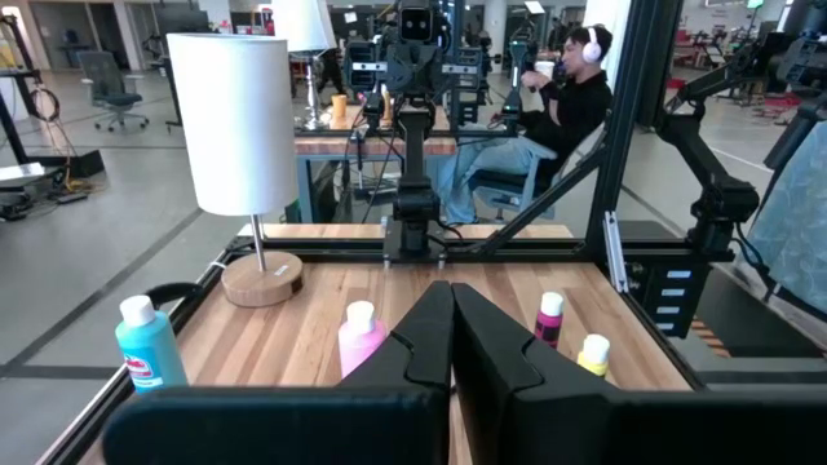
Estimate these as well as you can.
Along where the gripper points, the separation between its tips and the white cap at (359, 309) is 27 cm.
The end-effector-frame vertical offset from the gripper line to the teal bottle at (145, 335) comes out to 19 cm down.
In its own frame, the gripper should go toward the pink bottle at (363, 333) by 6 cm left and 18 cm down.
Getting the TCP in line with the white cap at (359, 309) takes 7 cm left and 16 cm down.
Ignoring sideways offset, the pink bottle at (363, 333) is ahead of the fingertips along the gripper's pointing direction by 26 cm.
